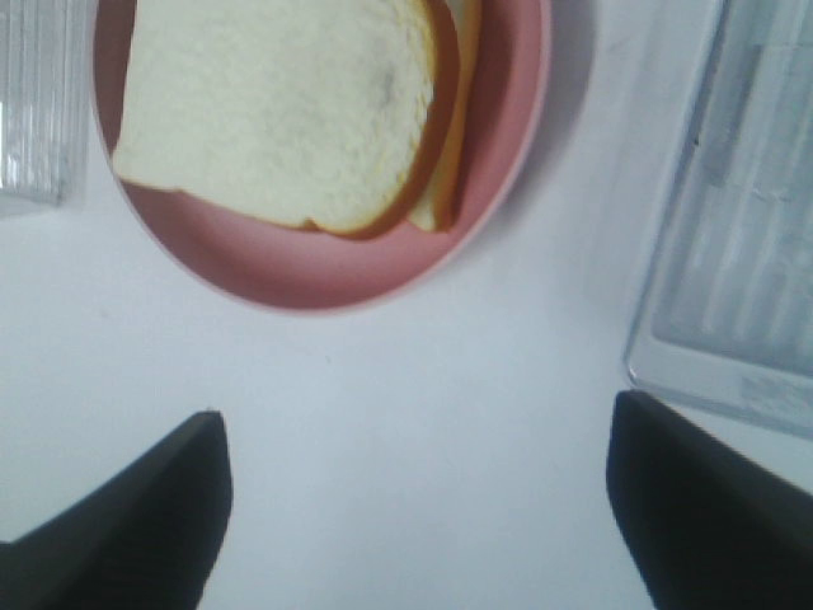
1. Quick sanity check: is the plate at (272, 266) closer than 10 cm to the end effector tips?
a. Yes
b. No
b.
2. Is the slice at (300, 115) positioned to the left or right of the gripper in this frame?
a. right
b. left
b.
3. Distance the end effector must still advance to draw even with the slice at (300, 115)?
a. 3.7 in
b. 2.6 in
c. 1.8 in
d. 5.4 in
d.
